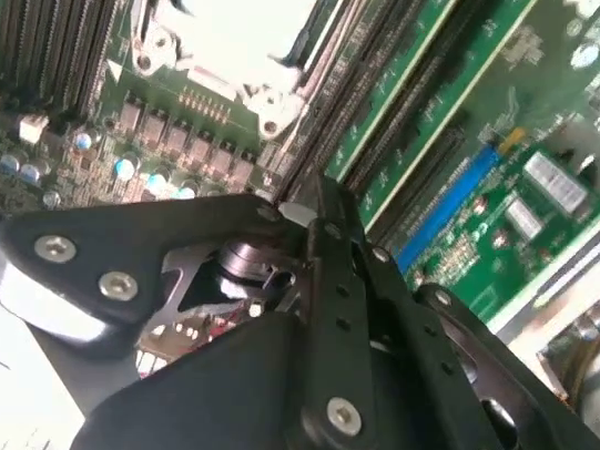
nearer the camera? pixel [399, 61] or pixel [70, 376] pixel [70, 376]
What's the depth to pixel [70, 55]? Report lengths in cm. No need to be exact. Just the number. 17
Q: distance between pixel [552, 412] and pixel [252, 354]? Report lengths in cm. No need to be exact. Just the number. 7
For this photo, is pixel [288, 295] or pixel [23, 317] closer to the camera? pixel [23, 317]
